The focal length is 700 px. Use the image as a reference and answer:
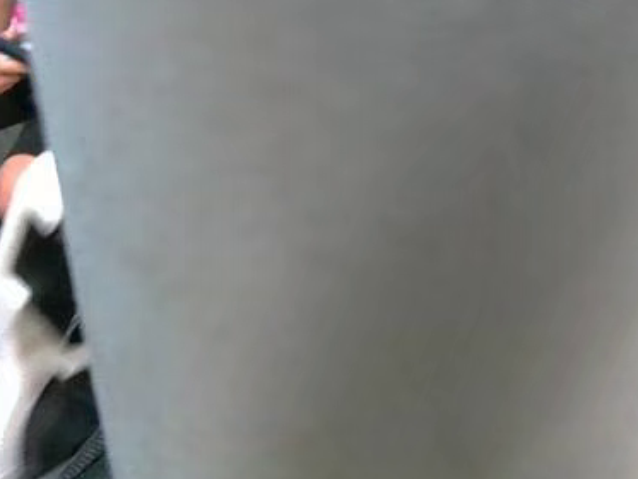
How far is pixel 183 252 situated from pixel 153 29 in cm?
1.6

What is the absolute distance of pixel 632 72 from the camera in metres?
0.046

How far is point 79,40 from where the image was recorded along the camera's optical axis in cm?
5.2

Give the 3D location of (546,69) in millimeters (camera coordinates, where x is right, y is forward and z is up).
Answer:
(15, 46, 11)

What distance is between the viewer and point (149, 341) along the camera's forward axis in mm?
54

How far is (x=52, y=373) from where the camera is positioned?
17.1cm

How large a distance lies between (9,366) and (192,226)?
0.136m

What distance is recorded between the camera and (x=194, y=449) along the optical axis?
56mm

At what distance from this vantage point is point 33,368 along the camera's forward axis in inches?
6.57

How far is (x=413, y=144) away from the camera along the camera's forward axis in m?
0.046

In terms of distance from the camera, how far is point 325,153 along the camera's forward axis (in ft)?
0.154

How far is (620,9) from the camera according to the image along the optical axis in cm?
4.6

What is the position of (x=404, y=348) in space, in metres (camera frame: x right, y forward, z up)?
(0.006, 0.050, -0.008)

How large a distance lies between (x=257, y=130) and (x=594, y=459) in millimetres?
36

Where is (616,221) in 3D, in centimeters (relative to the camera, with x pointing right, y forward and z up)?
(2.0, 4.8, 0.1)
